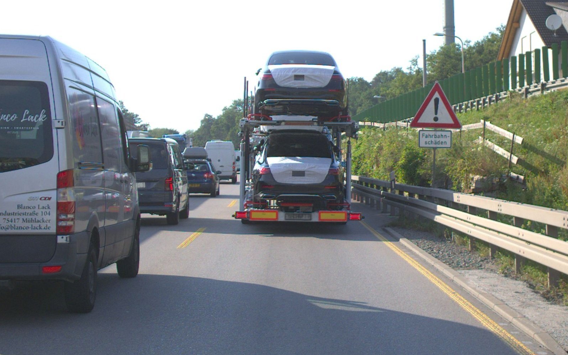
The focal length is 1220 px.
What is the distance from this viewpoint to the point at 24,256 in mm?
10272

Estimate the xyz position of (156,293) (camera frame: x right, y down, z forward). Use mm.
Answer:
(-1431, 1293, 13797)

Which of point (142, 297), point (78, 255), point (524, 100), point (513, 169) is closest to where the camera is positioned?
point (78, 255)

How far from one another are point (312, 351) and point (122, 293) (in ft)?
14.4

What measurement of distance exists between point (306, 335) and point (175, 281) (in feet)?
16.0

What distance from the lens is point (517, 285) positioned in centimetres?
1409

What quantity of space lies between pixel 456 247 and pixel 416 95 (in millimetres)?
37430

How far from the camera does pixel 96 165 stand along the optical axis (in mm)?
11912

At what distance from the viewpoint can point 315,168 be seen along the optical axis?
78.1 ft

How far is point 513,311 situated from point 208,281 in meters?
4.73

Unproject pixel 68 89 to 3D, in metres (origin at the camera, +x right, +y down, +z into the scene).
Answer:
(-1.90, -0.77, 10.77)

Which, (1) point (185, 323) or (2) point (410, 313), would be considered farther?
(2) point (410, 313)

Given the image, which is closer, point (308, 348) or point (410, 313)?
point (308, 348)

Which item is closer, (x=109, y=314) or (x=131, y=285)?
(x=109, y=314)

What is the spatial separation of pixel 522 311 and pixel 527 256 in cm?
411

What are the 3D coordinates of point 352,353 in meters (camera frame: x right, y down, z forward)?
(0.54, 1.36, 9.55)

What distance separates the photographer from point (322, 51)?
2380 cm

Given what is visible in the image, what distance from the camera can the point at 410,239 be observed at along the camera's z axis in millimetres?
22263

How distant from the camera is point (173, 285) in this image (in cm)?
1475

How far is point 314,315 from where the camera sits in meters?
12.0

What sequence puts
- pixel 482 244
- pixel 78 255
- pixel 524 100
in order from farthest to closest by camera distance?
1. pixel 524 100
2. pixel 482 244
3. pixel 78 255

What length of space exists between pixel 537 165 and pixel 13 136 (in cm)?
1995

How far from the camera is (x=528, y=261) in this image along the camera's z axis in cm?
1571
